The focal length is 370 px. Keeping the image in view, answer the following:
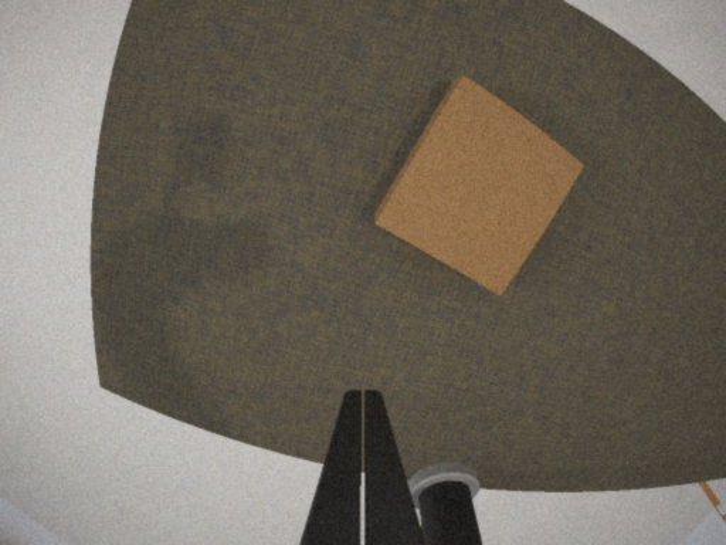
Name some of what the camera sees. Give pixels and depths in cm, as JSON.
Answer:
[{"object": "box", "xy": [478, 186], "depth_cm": 25.3}]

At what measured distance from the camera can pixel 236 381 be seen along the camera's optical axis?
36.0 centimetres

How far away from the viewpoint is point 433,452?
392 millimetres

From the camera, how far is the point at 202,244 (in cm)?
30.9

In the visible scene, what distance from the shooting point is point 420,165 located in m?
0.25

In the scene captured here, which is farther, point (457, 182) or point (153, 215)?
point (153, 215)

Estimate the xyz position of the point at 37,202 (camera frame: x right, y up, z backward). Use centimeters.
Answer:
(-140.7, 30.4, -115.7)

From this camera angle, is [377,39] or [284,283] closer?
[377,39]

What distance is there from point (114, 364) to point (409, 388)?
0.34 metres

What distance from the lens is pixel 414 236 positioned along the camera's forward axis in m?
0.27

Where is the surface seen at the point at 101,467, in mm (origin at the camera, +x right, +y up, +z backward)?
(-1684, -1255, -1750)

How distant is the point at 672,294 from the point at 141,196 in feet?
1.84

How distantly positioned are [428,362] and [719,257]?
382 mm

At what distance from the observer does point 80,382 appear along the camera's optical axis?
148.8 cm

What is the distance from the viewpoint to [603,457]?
409mm

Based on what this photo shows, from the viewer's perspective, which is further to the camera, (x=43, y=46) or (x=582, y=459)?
(x=43, y=46)

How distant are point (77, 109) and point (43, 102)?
228 millimetres

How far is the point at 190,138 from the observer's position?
27.6 cm
